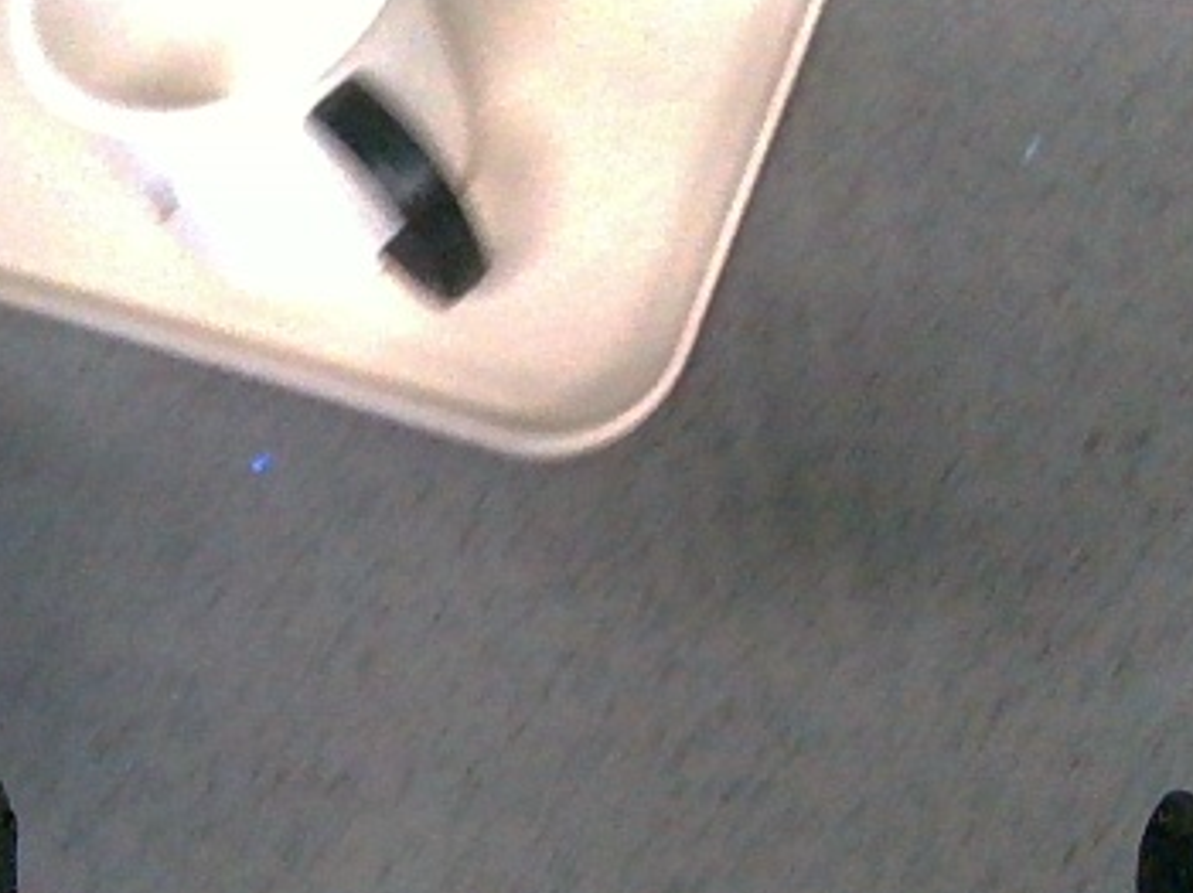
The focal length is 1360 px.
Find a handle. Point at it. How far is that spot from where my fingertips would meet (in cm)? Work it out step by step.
Where the fingertips would meet: at (574, 828), depth ≈ 10.0 cm
Handle: at (434, 243), depth ≈ 31.3 cm
Ahead = object depth − fingertip depth = 31.3 − 10.0 = 21.3 cm
Right of the fingertips ≈ -1.6 cm
Down from the fingertips ≈ -8.7 cm
Straight-line distance = √(ahead² + right² + down²) = √(21.3² + (-1.6)² + (-8.7)²) = 23.1 cm
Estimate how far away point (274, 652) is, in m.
0.34
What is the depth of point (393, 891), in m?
0.31
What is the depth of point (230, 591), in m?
0.34
